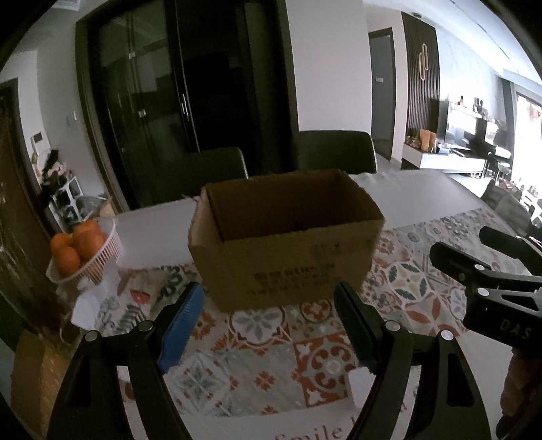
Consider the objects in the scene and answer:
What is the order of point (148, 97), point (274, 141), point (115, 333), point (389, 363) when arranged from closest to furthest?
point (389, 363) < point (115, 333) < point (148, 97) < point (274, 141)

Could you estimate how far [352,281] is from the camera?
0.933ft

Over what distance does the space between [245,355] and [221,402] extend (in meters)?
0.079

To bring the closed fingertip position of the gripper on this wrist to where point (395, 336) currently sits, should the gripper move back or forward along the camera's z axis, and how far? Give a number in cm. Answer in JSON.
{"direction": "back", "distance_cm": 6.9}

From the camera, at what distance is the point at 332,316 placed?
28.5 cm

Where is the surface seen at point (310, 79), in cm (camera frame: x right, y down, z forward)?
(27.1, -99.1, 108.4)

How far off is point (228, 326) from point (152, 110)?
1536mm

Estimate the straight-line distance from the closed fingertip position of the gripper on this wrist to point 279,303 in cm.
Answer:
18.8

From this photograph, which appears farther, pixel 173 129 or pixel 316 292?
pixel 173 129

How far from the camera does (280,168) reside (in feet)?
5.563

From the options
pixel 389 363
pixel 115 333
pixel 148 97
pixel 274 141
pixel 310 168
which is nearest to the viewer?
pixel 389 363

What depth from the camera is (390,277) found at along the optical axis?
322mm

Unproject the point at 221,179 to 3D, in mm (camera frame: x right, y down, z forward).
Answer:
(-156, -169, 666)

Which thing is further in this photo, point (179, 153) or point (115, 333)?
point (179, 153)

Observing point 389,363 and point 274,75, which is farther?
point 274,75

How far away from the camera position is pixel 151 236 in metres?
0.490

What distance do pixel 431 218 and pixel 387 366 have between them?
1.826 ft

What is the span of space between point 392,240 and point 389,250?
37mm

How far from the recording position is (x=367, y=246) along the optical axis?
239 mm

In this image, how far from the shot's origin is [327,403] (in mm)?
184

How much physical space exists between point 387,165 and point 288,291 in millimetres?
2945

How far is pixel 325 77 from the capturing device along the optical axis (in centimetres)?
108.1

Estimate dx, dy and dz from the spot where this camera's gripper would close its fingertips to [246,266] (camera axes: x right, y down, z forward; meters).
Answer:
(-0.026, 0.008, 0.107)

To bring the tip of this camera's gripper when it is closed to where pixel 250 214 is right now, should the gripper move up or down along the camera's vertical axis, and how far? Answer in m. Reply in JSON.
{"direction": "up", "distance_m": 0.063}

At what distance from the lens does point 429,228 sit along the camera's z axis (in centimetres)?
40.4

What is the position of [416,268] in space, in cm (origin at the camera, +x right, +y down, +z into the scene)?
(28.4, 7.4, 32.4)

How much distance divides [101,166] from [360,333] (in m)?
1.844
